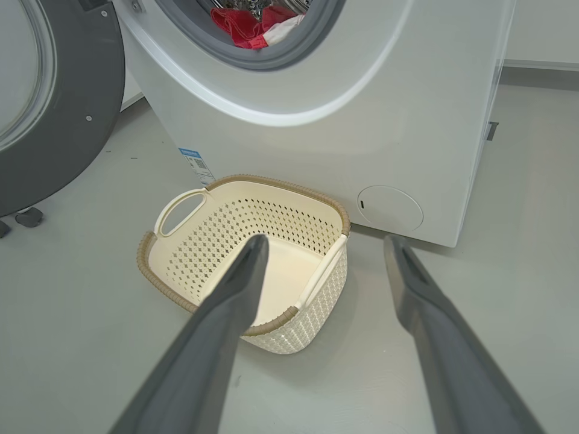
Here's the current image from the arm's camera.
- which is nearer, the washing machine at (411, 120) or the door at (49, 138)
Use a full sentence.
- Between the washing machine at (411, 120) and the door at (49, 138), the one that comes first in depth is the washing machine.
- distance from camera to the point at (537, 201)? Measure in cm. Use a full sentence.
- Along the camera's viewing axis, the point at (537, 201) is 46.4 cm out.
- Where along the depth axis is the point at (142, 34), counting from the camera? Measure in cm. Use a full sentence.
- From the viewpoint of this photo, the point at (142, 34) is 45.2 cm away.
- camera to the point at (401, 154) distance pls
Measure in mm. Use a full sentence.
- In this image, the depth of the point at (401, 154) is roughly 366 mm.
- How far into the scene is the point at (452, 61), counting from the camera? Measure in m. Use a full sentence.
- Measured from the camera, the point at (452, 61) is 0.267 m away.
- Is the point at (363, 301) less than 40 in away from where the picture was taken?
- Yes.
